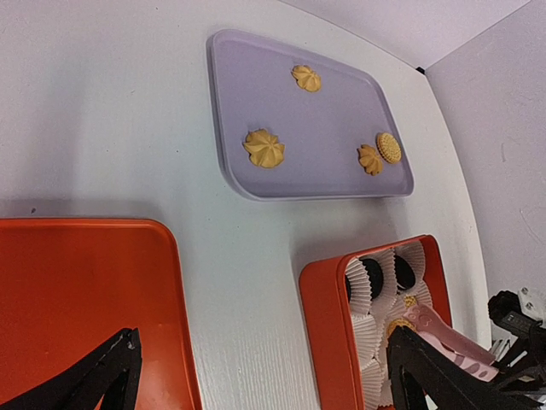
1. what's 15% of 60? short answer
It's 9
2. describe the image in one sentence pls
A pale table seen from above holds a lavender tray with a few golden cookies, a plain orange-red surface on the left, and a red-orange box with white paper liners that a pink-tipped gripper is reaching into.
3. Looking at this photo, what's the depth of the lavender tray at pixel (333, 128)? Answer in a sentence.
The depth is 36.2 cm.
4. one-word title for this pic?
Cookies
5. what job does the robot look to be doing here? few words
Moving cookies between tray and box
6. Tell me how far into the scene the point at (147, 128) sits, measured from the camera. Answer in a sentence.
I'd say 23.9 cm.
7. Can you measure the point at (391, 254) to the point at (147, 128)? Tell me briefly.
About 28.8 cm apart.
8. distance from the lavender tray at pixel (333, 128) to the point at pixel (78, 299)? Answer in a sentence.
They're about 33.6 cm apart.
